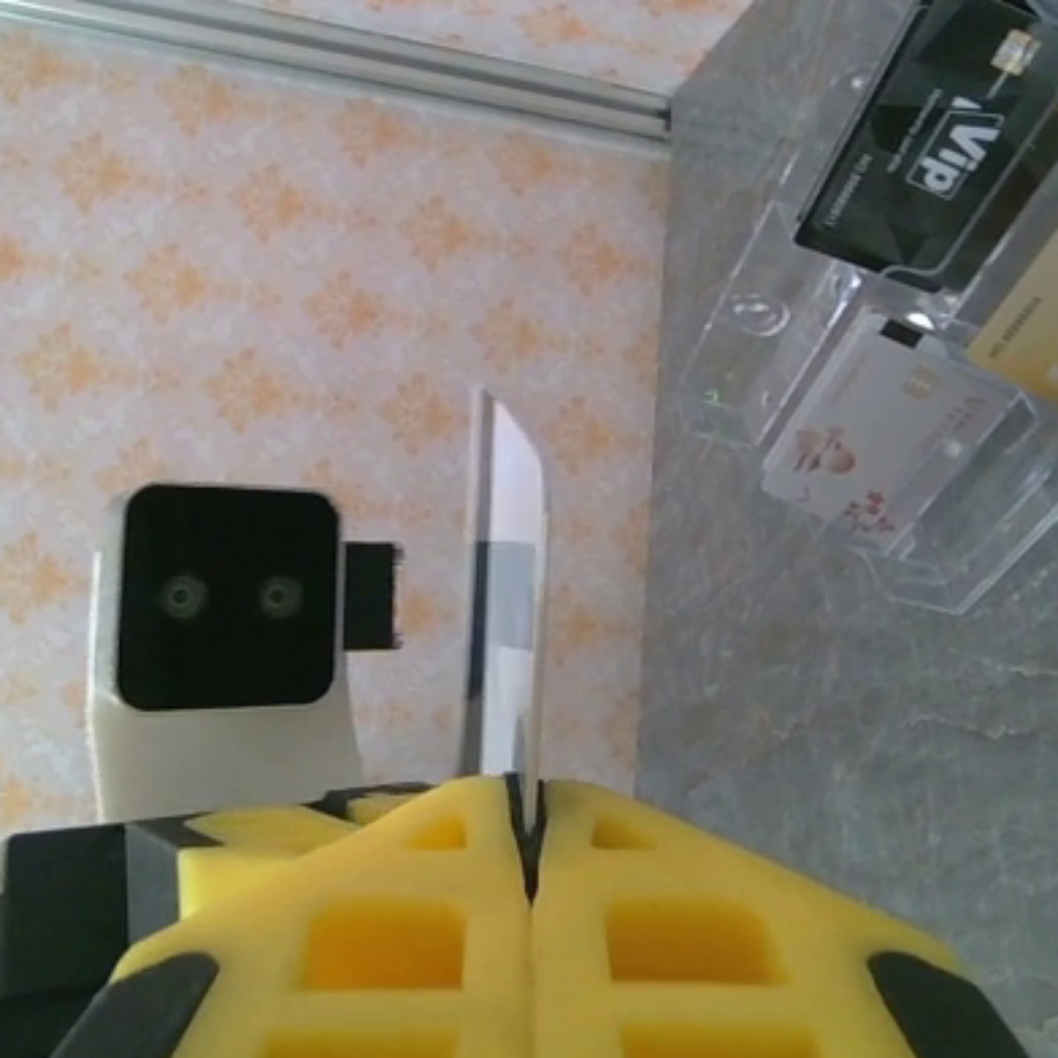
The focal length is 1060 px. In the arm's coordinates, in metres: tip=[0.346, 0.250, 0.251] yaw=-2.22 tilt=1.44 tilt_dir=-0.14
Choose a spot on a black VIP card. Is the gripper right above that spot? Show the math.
Black VIP card: at (989, 90)
Where the gripper would land: right of the picture
Gap right in the picture ≈ -0.061 m
Gap up in the picture ≈ 0.229 m
Picture right, in the arm's axes = (cos(yaw), sin(yaw)) = (cos(-2.22), sin(-2.22)) = (-0.605, -0.797)
Picture up, in the arm's axes = (-sin(yaw), cos(yaw)) = (0.797, -0.605)
Move = gap right × picture right + gap up × picture up = -0.061 × (-0.605, -0.797) + 0.229 × (0.797, -0.605) = (0.219, -0.090) m
Goal = tip + move = (0.346, 0.250) + (0.219, -0.090) = (0.565, 0.160) m
Distance to move = √(0.219² + (-0.090)²) = 0.237 m
Lined up (within 0.02 m)? 0.237 ≥ 0.02, so no
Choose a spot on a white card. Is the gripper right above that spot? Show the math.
White card: at (891, 418)
Where the gripper would land: right of the picture
Gap right in the picture ≈ -0.165 m
Gap up in the picture ≈ 0.188 m
Picture right, in the arm's axes = (cos(yaw), sin(yaw)) = (cos(-2.22), sin(-2.22)) = (-0.605, -0.797)
Picture up, in the arm's axes = (-sin(yaw), cos(yaw)) = (0.797, -0.605)
Move = gap right × picture right + gap up × picture up = -0.165 × (-0.605, -0.797) + 0.188 × (0.797, -0.605) = (0.250, 0.018) m
Goal = tip + move = (0.346, 0.250) + (0.250, 0.018) = (0.596, 0.268) m
Distance to move = √(0.250² + 0.018²) = 0.251 m
Lined up (within 0.02 m)? 0.251 ≥ 0.02, so no
